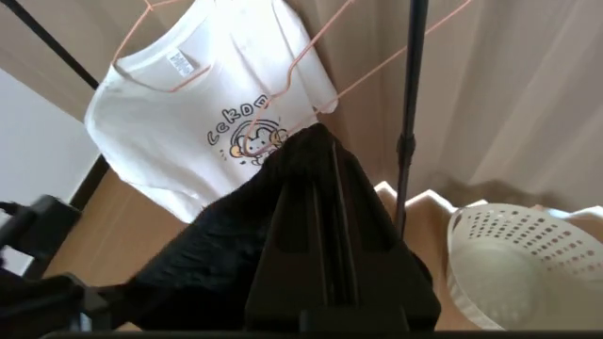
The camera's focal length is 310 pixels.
**Question:** Length of the straight line joining the surface at (504, 206) and the surface at (377, 99)?
(A) 53 centimeters
(B) 27 centimeters
**Answer:** (A) 53 centimeters

**Question:** I'd like the distance from the camera to the surface at (159, 191).
(A) 21 centimeters
(B) 65 centimeters
(C) 37 centimeters
**Answer:** (B) 65 centimeters

**Question:** What's the depth of the surface at (377, 99) in this frame?
(A) 88 centimeters
(B) 161 centimeters
**Answer:** (A) 88 centimeters

**Question:** What depth would a depth sensor at the camera report for the surface at (538, 150)?
(A) 316 centimeters
(B) 207 centimeters
(C) 135 centimeters
(D) 88 centimeters
**Answer:** (D) 88 centimeters

**Question:** Which one's further back, the surface at (504, 206) or the surface at (432, 53)?
(A) the surface at (504, 206)
(B) the surface at (432, 53)
**Answer:** (A) the surface at (504, 206)

**Question:** If you stretched a string from the surface at (311, 94) straight to the surface at (159, 191), how long would it be?
(A) 13 centimeters
(B) 23 centimeters
(C) 41 centimeters
**Answer:** (C) 41 centimeters

**Question:** Give me the range from the camera to the surface at (311, 94).
(A) 149 centimeters
(B) 74 centimeters
**Answer:** (B) 74 centimeters

**Question:** i need the depth for the surface at (145, 251)
(A) 152 centimeters
(B) 76 centimeters
**Answer:** (A) 152 centimeters

